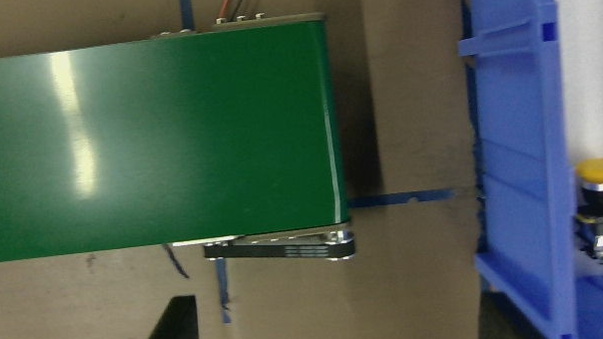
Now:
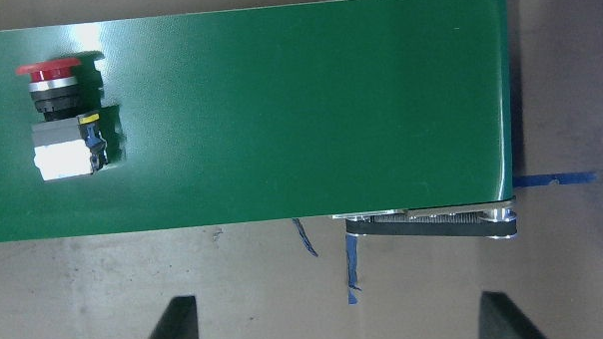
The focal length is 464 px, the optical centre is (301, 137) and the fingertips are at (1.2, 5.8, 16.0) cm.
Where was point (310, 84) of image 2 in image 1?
[137, 120]
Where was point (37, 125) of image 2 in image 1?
out of view
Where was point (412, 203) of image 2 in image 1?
[243, 230]
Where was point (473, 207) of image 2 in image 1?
[310, 231]
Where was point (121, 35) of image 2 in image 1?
out of view
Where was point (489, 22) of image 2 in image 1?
[307, 55]
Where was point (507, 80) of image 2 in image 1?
[335, 110]
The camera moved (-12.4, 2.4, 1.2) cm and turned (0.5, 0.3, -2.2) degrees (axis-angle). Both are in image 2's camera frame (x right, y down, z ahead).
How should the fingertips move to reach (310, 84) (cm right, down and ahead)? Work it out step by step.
In image 1: (137, 120)
Lens distortion: small
Without the rotation = (137, 120) rotated by (-0.5, -0.3, 2.2) degrees = (135, 118)
Shift in x = 135 - 310 = -175 px
Pixels from centre = 135 - 301 = -166 px
Depth = (focal length × move right - pixels from centre × move ahead) / shift = (464 × (-12.4) - (-166) × 1.2) / (-175) = (-5753.6 - (-199.2)) / (-175) = -5554.4 / (-175) = 31.7 cm
Right of the camera = (x - centre x) × depth / focal length = (310 - 301) × 31.7 / 464 = 0.6 cm
Down from the camera = (y - centre y) × depth / focal length = (84 - 137) × 31.7 / 464 = -3.6 cm
From the fingertips = (right, down, depth) - fingertips = (0.6, -3.6, 31.7) - (1.2, 5.8, 16.0) = (-0.6, -9.4, 15.7) cm
Would closing now pinch that exact spot? no
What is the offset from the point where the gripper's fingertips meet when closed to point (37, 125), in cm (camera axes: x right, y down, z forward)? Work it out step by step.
In image 1: out of view, so can't triangulate
Estimated depth ≈ 31.2 cm
Right of the camera = (x - centre x) × depth / focal length = (37 - 301) × 31.2 / 464 = -17.8 cm
Down from the camera = (y - centre y) × depth / focal length = (125 - 137) × 31.2 / 464 = -0.8 cm
From the fingertips = (right, down, depth) - fingertips = (-17.8, -0.8, 31.2) - (1.2, 5.8, 16.0) = (-19.0, -6.6, 15.2) cm
Would closing now pinch that exact spot? no
